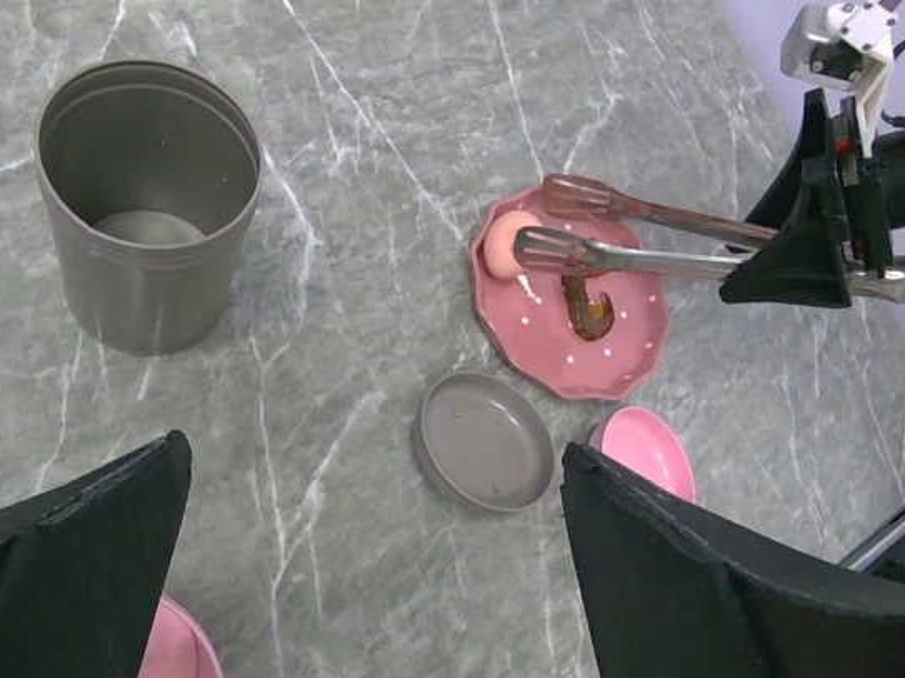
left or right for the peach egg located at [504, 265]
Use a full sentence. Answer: Aligning the TCP with the peach egg located at [504, 265] requires a shift to the right.
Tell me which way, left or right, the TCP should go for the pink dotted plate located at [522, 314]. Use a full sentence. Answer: Relative to the end effector, the pink dotted plate located at [522, 314] falls on the right.
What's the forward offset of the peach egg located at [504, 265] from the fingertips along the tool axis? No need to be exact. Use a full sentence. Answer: The fingertips would draw level with the peach egg located at [504, 265] after a forward move of 32 centimetres.
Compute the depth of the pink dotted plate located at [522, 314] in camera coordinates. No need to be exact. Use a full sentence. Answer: From the viewpoint of this photo, the pink dotted plate located at [522, 314] is 54 centimetres away.
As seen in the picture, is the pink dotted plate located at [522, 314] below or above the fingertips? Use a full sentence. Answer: In the picture, the pink dotted plate located at [522, 314] is above the fingertips.
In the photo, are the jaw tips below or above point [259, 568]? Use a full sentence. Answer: The jaw tips appear above point [259, 568] in the photo.
